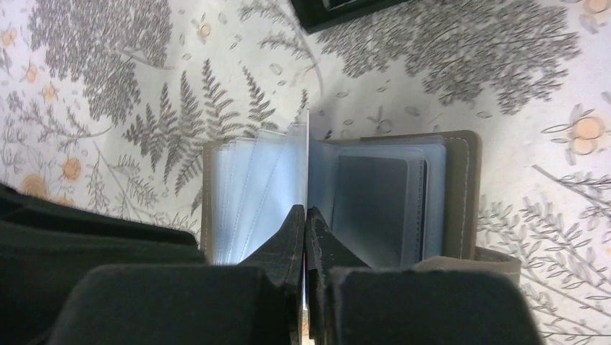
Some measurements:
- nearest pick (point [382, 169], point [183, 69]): point [382, 169]
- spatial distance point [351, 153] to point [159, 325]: 145mm
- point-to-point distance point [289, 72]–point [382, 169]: 78mm
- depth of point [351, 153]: 167mm
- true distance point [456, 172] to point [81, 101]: 273mm
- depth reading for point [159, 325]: 30mm
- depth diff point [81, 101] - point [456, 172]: 95mm
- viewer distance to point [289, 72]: 182mm
